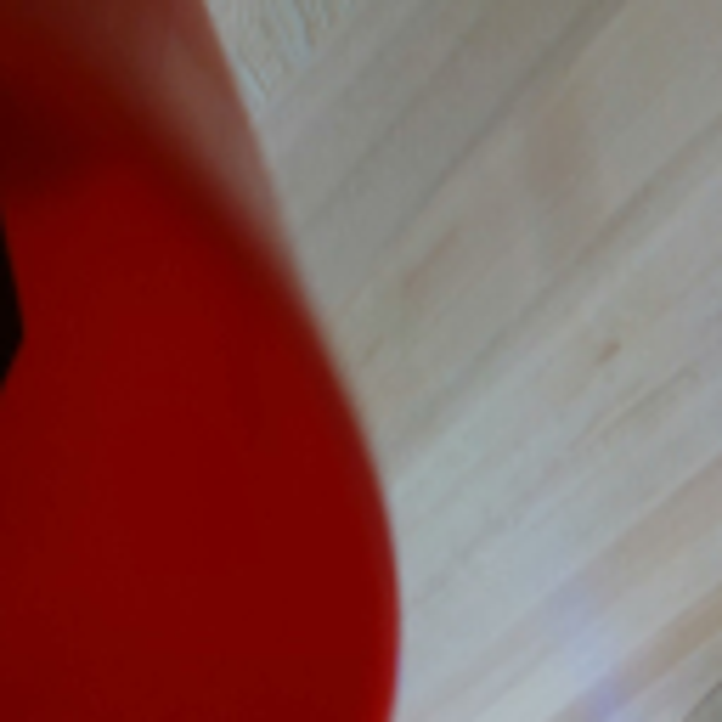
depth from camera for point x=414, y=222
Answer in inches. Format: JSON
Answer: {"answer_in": 6.0}
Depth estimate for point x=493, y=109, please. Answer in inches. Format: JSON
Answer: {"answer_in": 5.6}
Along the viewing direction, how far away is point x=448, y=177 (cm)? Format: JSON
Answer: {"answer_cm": 14.8}
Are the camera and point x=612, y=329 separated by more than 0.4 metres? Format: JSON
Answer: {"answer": false}
